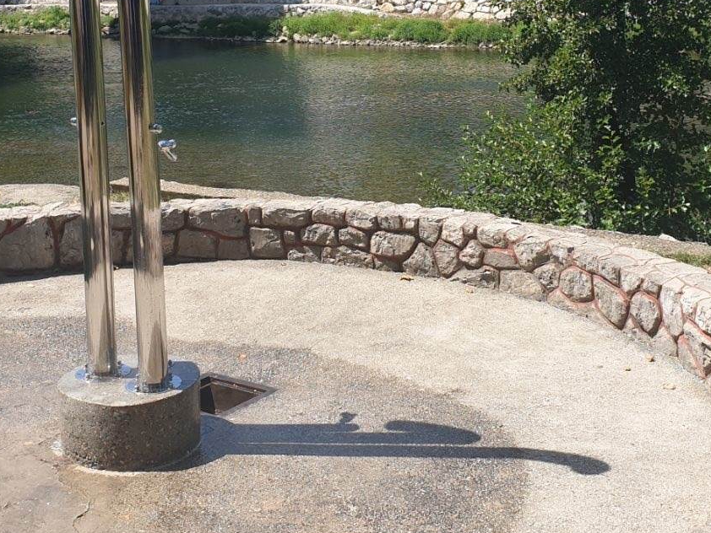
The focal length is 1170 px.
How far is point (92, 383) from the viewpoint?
17.2ft

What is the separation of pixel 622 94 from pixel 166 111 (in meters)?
15.3

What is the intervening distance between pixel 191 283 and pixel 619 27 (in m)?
4.99

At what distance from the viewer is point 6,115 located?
24086 millimetres

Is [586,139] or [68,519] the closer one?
[68,519]

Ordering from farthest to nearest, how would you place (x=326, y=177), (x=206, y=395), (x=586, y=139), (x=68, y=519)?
(x=326, y=177) → (x=586, y=139) → (x=206, y=395) → (x=68, y=519)

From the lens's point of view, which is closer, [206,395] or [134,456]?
[134,456]

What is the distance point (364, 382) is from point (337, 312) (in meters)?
1.09

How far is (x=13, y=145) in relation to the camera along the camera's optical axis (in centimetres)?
2026

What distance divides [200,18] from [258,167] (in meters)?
28.0

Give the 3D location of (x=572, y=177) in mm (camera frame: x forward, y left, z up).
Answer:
(10356, -1930, 792)

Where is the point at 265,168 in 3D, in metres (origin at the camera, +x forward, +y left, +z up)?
(17.54, 1.35, 1.48)

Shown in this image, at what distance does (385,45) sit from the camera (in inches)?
1469

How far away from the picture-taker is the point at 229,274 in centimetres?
783

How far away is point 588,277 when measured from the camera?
6.98 metres

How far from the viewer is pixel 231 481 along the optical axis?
5.01 metres

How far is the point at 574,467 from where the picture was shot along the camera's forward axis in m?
5.10

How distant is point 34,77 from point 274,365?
26.6 metres

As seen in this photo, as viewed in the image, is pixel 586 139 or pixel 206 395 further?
pixel 586 139

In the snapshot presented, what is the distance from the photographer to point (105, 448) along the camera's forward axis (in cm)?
506

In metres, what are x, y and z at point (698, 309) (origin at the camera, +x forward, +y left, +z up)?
(6.08, -1.77, -0.22)

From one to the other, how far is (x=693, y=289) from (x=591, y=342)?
0.66m

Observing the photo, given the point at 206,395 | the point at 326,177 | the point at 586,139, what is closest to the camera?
the point at 206,395
